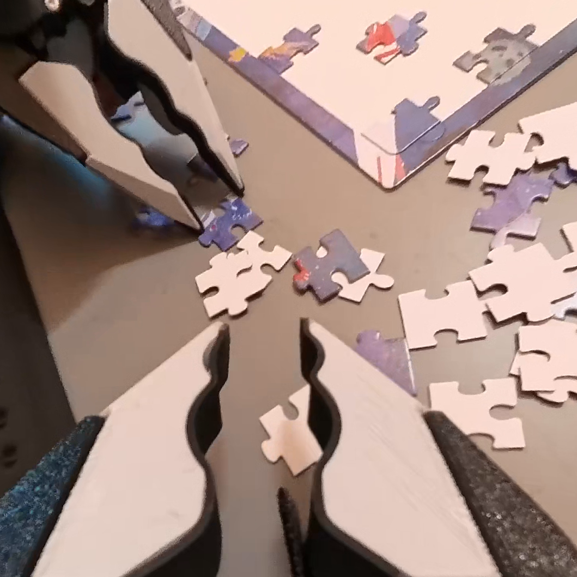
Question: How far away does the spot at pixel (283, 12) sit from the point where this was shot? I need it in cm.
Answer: 34.0

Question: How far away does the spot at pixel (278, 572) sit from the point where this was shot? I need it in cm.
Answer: 15.4

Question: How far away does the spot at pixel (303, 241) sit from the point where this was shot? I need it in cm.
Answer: 23.6

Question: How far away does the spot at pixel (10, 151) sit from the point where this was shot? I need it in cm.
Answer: 35.2

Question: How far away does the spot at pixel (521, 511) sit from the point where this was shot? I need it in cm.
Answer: 6.8

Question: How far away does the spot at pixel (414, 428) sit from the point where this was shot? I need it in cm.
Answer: 8.7

